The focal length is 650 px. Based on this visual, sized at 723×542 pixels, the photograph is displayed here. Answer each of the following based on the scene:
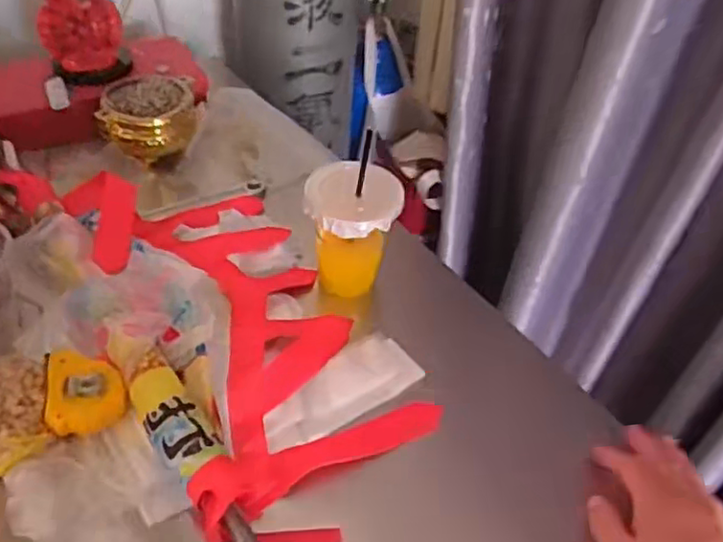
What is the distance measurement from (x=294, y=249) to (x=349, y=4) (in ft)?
1.938

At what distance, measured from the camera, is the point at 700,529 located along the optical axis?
49.0 cm

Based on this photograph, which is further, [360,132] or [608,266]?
[360,132]

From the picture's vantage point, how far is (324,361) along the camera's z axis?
63.2 centimetres

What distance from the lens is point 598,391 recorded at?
1252 millimetres

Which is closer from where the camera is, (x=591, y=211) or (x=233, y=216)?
(x=233, y=216)

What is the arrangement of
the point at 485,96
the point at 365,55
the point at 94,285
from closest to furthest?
1. the point at 94,285
2. the point at 485,96
3. the point at 365,55

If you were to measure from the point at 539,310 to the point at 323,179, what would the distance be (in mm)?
668

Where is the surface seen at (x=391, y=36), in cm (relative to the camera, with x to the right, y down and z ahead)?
(6.2, -50.0, 140.1)

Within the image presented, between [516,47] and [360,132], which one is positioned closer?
[516,47]

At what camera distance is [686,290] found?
1029mm

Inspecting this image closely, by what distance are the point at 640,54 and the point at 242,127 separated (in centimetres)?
54.7

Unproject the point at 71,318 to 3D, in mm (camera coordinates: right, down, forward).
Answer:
(-279, 46, 614)

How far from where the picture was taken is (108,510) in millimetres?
473

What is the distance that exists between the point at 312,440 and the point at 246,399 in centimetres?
7.0

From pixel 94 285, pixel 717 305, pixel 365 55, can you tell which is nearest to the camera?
pixel 94 285

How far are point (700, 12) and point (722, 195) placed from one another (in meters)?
0.248

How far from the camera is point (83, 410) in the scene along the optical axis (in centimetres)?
54.5

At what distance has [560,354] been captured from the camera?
51.81 inches

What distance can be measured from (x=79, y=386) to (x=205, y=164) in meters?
0.425

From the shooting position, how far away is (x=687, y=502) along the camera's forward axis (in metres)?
0.509

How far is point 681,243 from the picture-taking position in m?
1.020

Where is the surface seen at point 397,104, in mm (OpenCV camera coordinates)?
(80, -371, 1466)
